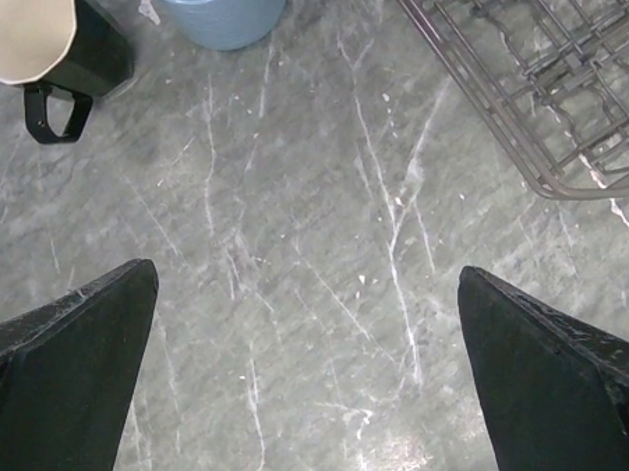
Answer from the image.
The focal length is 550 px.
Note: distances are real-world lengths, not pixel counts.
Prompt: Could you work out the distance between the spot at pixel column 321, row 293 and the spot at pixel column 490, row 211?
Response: approx. 146 mm

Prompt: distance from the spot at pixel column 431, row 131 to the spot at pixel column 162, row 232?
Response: approx. 233 mm

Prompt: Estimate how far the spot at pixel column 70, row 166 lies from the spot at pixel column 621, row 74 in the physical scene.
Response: approx. 449 mm

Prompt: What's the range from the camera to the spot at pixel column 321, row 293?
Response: approx. 439 mm

